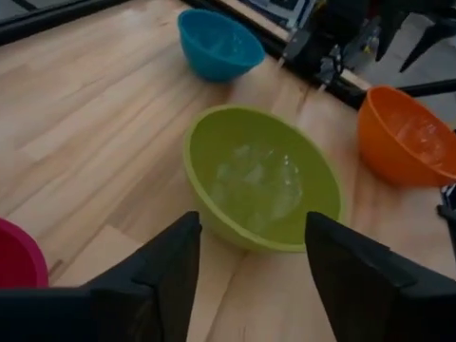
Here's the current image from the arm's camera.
> sideways move needed to align with the green bowl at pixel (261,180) in millimeters?
right by 30
> Estimate how much forward motion is left before the fingertips draw even with the green bowl. Use millimeters. Digits only.
270
